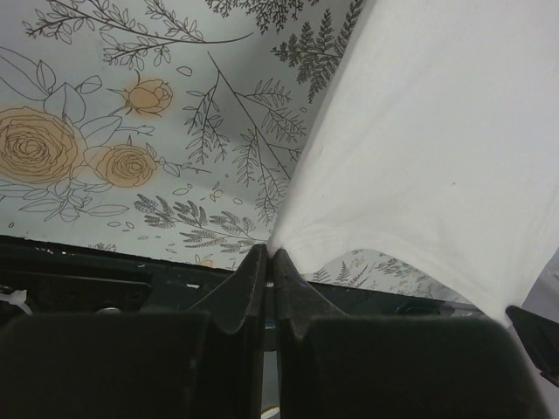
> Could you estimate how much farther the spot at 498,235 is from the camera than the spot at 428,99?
15.8cm
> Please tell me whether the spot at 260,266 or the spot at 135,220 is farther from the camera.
the spot at 135,220
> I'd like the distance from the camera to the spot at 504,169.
30.4cm
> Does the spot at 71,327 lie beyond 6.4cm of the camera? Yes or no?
no
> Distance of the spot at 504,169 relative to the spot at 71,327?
35.7cm
